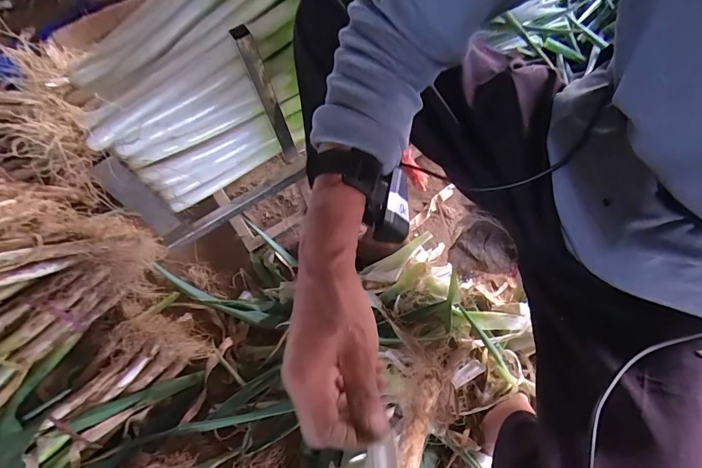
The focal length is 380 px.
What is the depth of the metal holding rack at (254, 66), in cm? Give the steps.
Opposite edges: (256, 43), (108, 193)
True size ≈ 32.6 cm
Size in the image = √((256 − 108)² + (193 − 43)²) = 211 px
Depth = focal length × true size / size in the image = 380 × 32.6 / 211 = 58.7 cm
